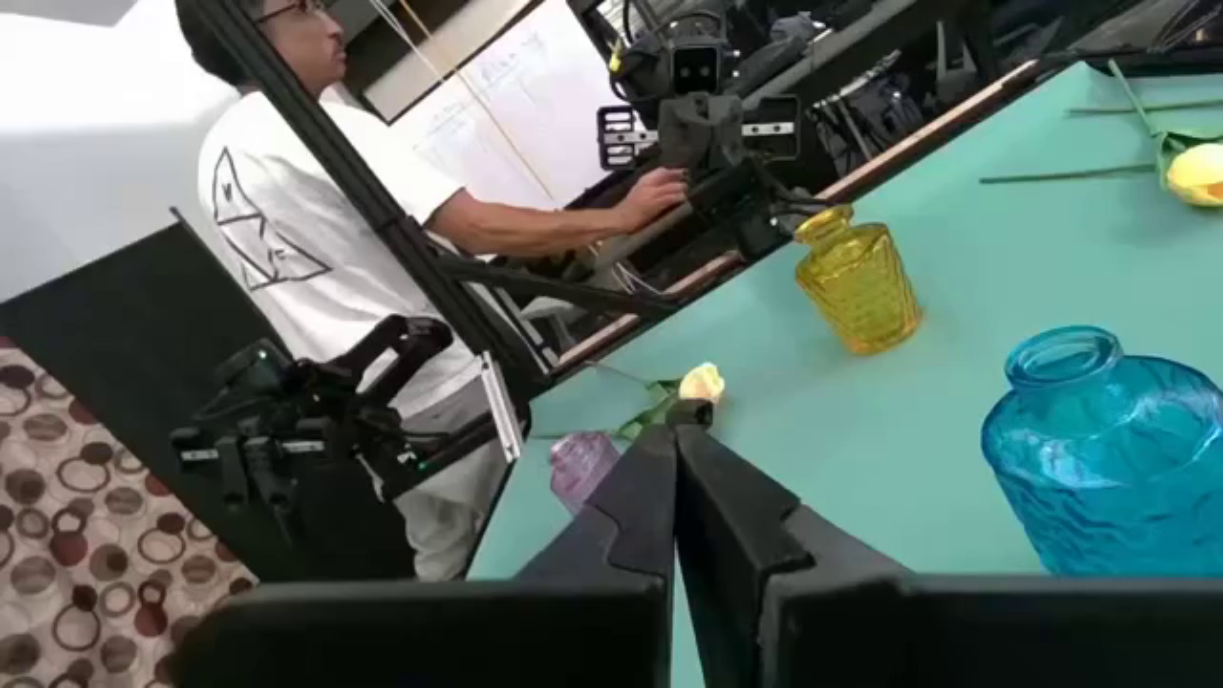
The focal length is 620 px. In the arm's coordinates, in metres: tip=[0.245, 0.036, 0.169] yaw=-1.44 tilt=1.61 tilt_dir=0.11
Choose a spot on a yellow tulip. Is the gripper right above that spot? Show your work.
Yellow tulip: pixel (1195, 171)
Going straight down, the gripper lands: below the picture
Error right in the picture ≈ 0.285 m
Error up in the picture ≈ 0.273 m
Picture right, in the arm's axes = (cos(yaw), sin(yaw)) = (cos(-1.44), sin(-1.44)) = (0.130, -0.991)
Picture up, in the arm's axes = (-sin(yaw), cos(yaw)) = (0.991, 0.130)
Move = error right × picture right + error up × picture up = 0.285 × (0.130, -0.991) + 0.273 × (0.991, 0.130) = (0.308, -0.247) m
Goal = tip + move = (0.245, 0.036) + (0.308, -0.247) = (0.553, -0.211) m
Length of the move = √(0.308² + (-0.247)²) = 0.395 m
Lined up (within 0.02 m)? 0.395 ≥ 0.02, so no
